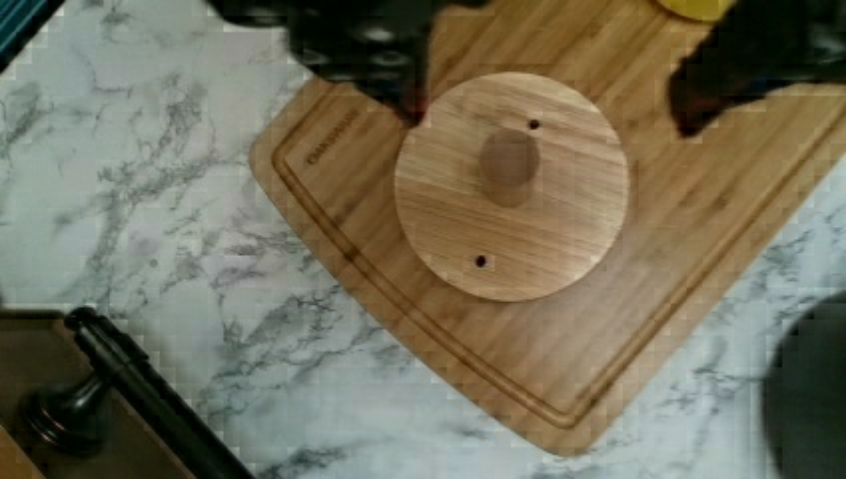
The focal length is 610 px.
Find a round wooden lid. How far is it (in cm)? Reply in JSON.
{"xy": [511, 184], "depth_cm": 30.9}
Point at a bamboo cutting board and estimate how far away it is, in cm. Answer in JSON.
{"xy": [551, 358], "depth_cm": 38.4}
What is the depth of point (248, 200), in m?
0.443
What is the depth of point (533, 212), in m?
0.372
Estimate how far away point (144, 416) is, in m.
0.343
